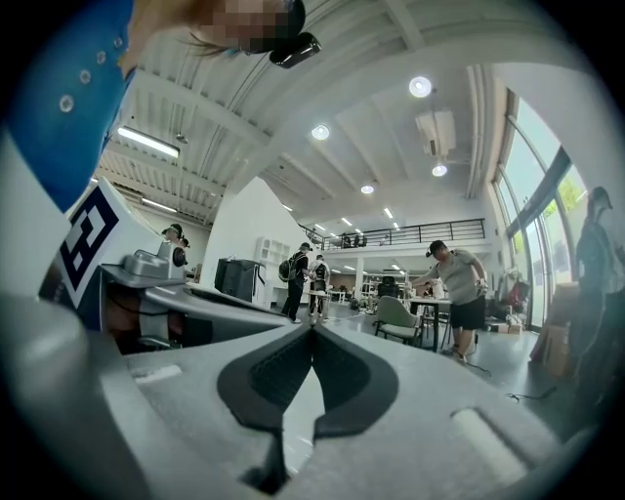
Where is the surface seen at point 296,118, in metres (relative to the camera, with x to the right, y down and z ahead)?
(-0.197, -1.432, 1.268)

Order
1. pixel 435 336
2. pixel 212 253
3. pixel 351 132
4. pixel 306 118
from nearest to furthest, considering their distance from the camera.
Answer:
pixel 306 118
pixel 435 336
pixel 212 253
pixel 351 132

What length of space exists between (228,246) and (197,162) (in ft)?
5.97

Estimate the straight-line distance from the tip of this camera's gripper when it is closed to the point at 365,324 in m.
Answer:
3.82

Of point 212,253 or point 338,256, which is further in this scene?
point 338,256

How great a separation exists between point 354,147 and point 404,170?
2422 millimetres

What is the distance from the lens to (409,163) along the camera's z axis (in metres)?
4.67

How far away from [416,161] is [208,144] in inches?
254.94

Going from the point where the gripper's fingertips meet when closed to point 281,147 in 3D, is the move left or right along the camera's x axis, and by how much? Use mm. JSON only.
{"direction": "left", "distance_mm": 400}

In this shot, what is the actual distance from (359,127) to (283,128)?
365.2 centimetres

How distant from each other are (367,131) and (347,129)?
2.153 feet

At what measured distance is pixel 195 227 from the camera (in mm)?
4095

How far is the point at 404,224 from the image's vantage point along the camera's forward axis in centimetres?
579.9

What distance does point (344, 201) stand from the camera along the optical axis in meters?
7.27

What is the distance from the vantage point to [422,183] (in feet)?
17.16

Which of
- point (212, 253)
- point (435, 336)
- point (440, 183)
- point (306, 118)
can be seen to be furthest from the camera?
point (440, 183)

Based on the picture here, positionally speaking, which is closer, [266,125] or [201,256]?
[266,125]

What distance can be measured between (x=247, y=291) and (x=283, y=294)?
216.4 cm

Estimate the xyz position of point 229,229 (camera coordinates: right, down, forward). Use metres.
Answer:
(-1.688, -0.403, 2.639)

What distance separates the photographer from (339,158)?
501.7 cm

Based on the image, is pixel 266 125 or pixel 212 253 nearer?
pixel 266 125

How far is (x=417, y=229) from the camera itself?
17.137 feet

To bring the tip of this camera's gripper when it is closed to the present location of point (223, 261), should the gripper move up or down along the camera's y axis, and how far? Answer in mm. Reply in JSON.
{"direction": "down", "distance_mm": 154}

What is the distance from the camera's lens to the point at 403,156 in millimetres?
4437

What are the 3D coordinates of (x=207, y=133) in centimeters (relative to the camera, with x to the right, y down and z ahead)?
(-153.0, -167.6, 147.6)

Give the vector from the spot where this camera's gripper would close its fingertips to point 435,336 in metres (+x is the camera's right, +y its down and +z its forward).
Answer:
(1.565, 1.061, 1.305)

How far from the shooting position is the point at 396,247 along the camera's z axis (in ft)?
18.01
